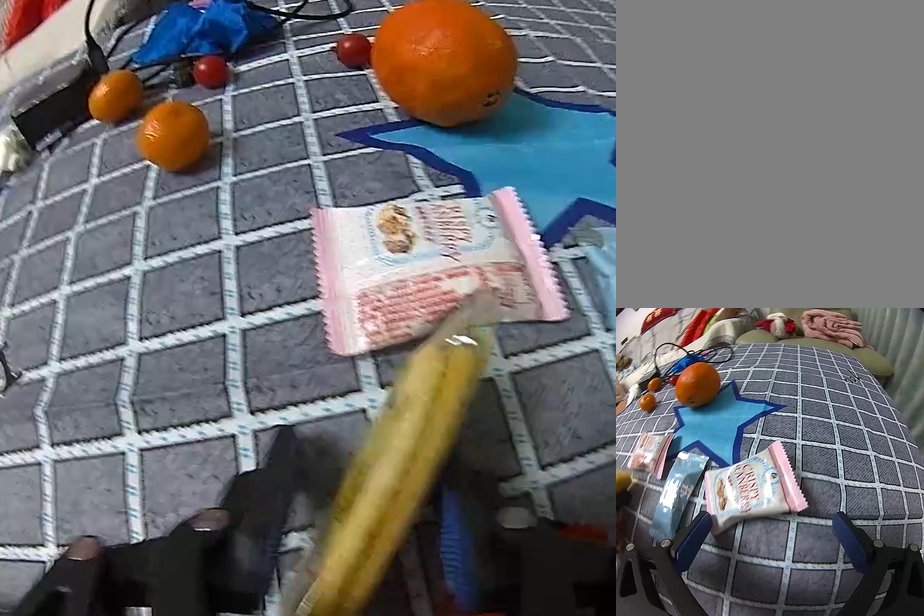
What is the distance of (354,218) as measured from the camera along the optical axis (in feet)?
0.489

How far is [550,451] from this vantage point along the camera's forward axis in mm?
111

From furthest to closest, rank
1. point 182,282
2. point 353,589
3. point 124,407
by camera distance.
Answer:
point 182,282, point 124,407, point 353,589

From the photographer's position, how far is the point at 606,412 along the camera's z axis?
0.112 meters

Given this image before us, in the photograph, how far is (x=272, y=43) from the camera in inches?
10.50

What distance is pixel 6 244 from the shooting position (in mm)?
211

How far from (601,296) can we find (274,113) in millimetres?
182

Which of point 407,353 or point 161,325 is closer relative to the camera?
point 407,353

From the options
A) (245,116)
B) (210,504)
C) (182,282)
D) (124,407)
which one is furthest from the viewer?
(245,116)

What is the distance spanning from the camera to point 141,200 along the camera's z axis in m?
0.200

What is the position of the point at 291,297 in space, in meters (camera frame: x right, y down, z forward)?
(-0.006, -0.004, 0.155)

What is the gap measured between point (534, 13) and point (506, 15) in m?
0.035

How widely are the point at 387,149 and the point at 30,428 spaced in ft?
0.645

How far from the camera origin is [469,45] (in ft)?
0.483

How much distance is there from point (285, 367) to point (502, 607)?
0.098 metres

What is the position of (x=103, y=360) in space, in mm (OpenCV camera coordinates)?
(-81, 20, 156)

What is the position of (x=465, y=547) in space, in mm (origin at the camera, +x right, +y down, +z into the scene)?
(29, 45, 69)

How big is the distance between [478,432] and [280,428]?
0.200 feet

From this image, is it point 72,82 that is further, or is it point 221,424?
point 72,82

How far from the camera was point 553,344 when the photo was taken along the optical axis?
0.127 metres

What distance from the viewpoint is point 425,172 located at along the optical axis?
0.579 ft

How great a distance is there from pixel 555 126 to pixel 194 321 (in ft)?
0.646

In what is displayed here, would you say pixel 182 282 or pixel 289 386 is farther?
pixel 182 282
